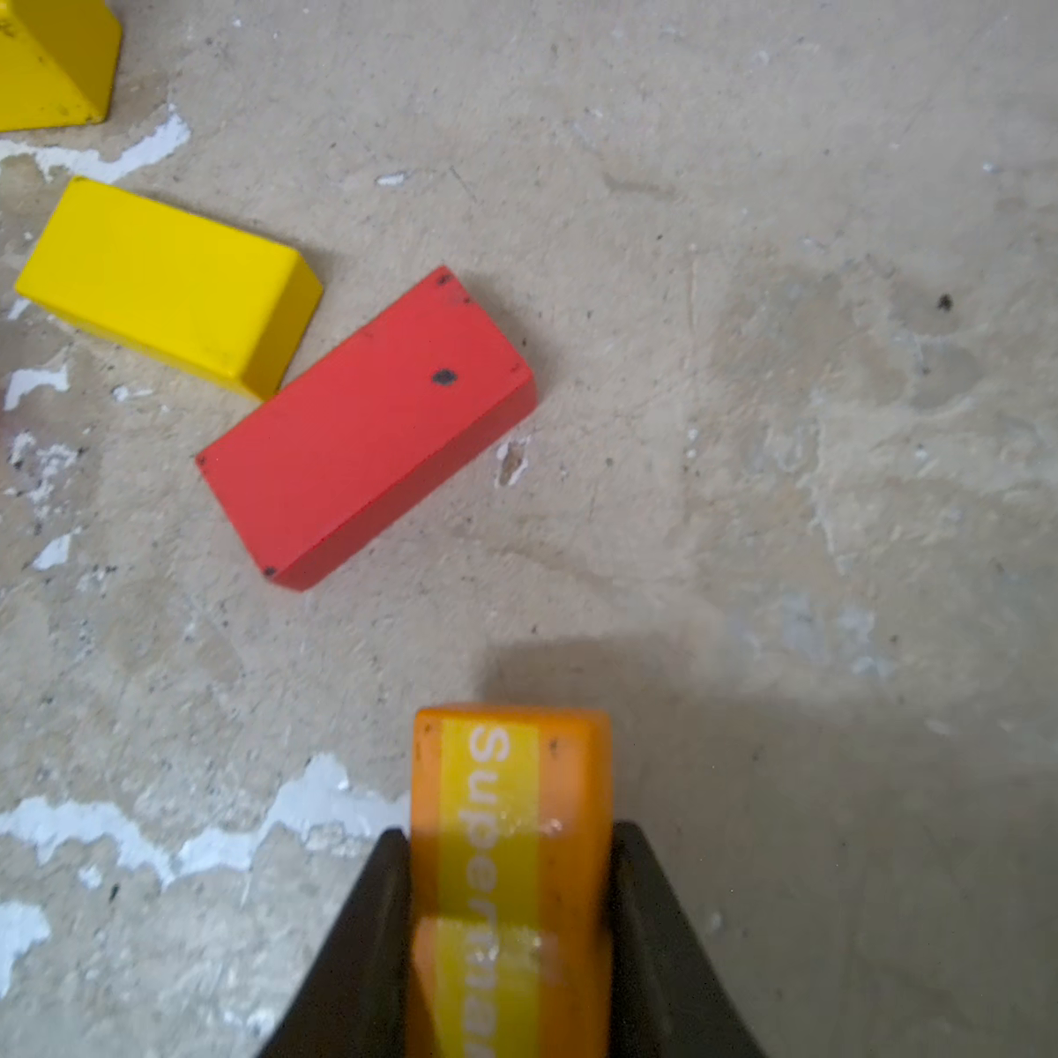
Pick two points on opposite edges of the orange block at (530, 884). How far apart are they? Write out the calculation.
Actual size ~ 2.8 cm
Edge pixels: (411, 881), (608, 886)
Size in pixels = sqrt((608 - 411)**2 + (886 - 881)**2) = 197 px
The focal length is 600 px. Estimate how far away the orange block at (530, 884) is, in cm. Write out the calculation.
Distance = focal length * actual size / size in pixels = 600 * 2.8 / 197 = 8.5 cm
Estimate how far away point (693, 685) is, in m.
0.109
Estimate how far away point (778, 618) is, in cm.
10.9
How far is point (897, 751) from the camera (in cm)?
10.3
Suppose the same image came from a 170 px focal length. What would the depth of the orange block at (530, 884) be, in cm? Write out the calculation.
Distance = focal length * actual size / size in pixels = 170 * 2.8 / 197 = 2.4 cm
